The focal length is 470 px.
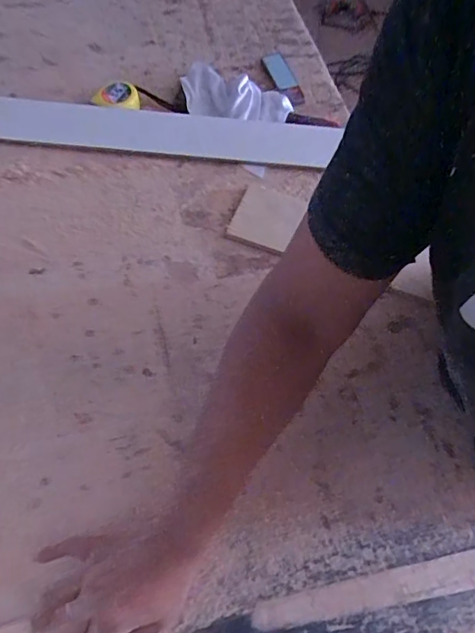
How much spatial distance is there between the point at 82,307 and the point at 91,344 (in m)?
0.059

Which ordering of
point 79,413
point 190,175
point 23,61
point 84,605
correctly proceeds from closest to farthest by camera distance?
1. point 84,605
2. point 79,413
3. point 190,175
4. point 23,61

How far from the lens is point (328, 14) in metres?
2.471

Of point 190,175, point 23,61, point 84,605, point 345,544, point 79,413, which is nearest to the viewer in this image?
point 84,605

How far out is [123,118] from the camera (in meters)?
0.740

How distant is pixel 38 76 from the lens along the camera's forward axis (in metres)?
0.847

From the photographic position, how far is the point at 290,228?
68.2cm

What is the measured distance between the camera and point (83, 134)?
0.733m

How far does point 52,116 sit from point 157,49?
27.4cm

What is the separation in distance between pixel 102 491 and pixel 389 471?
1.100 feet

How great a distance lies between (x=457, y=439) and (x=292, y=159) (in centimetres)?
48.3

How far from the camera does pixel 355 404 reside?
58.2 cm

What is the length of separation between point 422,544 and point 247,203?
512 millimetres

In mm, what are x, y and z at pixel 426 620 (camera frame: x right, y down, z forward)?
(200, 322, 476)

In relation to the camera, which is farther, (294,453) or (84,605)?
(294,453)

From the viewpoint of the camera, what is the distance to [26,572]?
49.8 centimetres

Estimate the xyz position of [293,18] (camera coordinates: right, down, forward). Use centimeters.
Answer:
(11.8, -61.1, 96.1)

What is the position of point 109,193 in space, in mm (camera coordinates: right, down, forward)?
(-194, -187, 726)

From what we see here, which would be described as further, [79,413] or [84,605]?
[79,413]

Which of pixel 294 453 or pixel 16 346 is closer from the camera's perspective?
pixel 294 453

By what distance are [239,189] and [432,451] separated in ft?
1.518

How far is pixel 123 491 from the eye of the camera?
0.536 m

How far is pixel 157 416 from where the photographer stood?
57.3 centimetres
